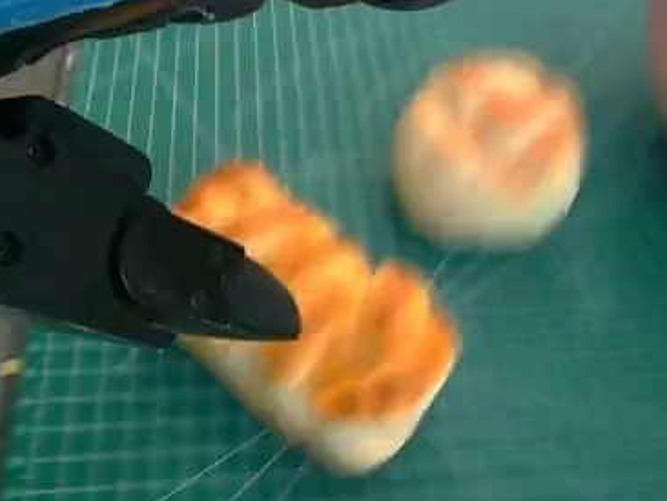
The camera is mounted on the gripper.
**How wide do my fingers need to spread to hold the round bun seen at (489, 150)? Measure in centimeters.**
7.4 centimeters

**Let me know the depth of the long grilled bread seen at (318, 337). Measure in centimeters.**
19.9 centimeters

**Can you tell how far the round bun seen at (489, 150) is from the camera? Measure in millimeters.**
265 millimeters

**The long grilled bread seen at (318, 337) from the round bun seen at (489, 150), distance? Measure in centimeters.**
10.6 centimeters

